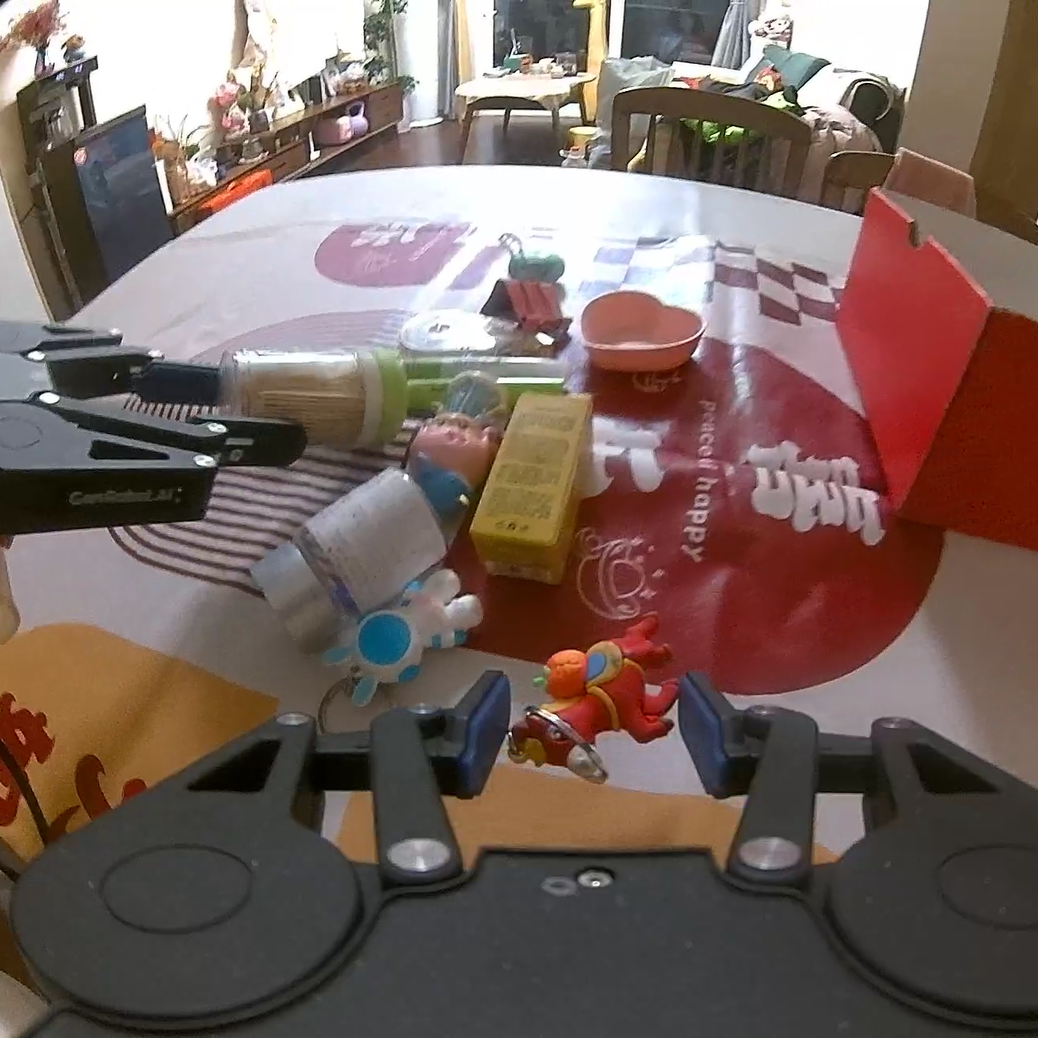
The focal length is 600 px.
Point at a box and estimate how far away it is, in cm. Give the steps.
Location: (522, 528)
Endpoints: (489, 475), (578, 492)
Apparent size = √((578 - 489)² + (492 - 475)²) = 91 px
True size ≈ 3.3 cm
Distance = focal length × true size / apparent size = 600 × 3.3 / 91 = 21.8 cm
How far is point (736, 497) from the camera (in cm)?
24.6
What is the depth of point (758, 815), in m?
0.07
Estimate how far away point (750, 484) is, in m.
0.25
